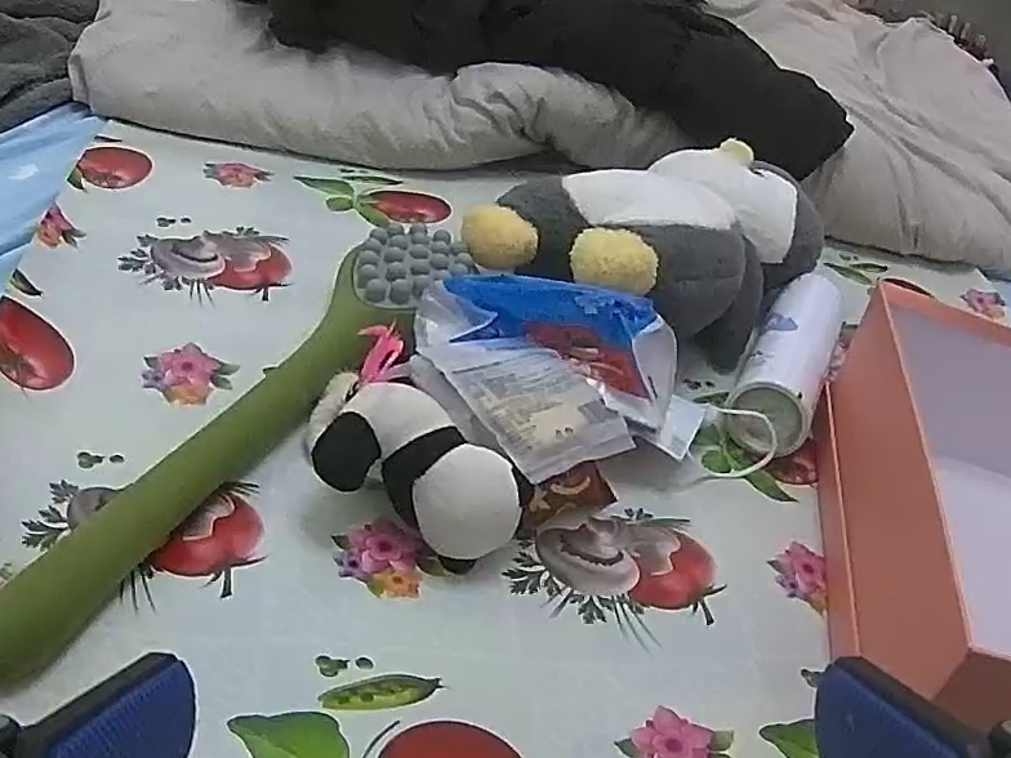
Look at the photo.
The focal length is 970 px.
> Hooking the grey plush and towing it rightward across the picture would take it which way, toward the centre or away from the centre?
Away from the centre
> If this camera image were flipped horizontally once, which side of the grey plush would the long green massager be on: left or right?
Right
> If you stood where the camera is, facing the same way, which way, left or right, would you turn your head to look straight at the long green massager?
Left
